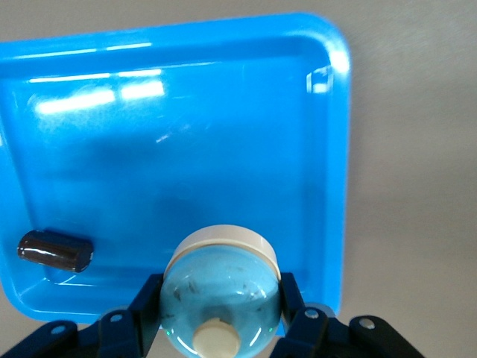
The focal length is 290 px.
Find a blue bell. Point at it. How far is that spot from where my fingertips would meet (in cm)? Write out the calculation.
Where the fingertips would meet: at (221, 285), depth ≈ 16.4 cm
Blue bell: at (221, 291), depth ≈ 12.0 cm
Forward = object depth - fingertip depth = 12.0 - 16.4 = -4.4 cm
Right of the fingertips ≈ 0.3 cm
Down from the fingertips ≈ -1.3 cm
Distance = √(forward² + right² + down²) = √((-4.4)² + 0.3² + (-1.3)²) = 4.6 cm
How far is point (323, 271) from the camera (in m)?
0.238
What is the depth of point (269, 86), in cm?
22.8
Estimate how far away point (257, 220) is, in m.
0.262
